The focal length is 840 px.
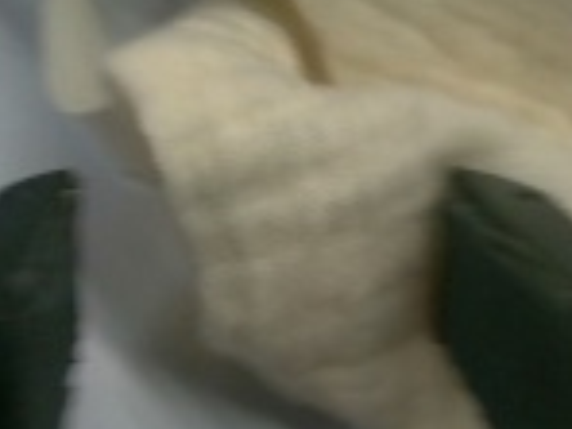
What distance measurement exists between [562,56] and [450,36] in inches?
0.53

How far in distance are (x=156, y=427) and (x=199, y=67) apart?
0.054m

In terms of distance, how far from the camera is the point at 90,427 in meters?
0.116

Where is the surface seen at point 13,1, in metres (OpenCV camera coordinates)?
(-0.051, -0.040, 0.152)

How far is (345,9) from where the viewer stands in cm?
10.6

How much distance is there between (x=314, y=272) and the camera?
8.8cm

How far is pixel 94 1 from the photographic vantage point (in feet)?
0.444

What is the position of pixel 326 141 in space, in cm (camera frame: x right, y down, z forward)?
(0.4, -0.8, 8.8)

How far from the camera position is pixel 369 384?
0.092 meters

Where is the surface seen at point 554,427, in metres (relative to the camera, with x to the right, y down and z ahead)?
(0.022, 0.017, 0.072)

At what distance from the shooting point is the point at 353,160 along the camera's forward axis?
0.089 meters

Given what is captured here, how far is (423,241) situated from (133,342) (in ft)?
0.167

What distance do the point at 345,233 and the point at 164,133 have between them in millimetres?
22

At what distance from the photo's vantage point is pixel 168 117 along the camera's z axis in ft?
0.283

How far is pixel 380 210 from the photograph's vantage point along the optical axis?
90 millimetres

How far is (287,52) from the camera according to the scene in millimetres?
102
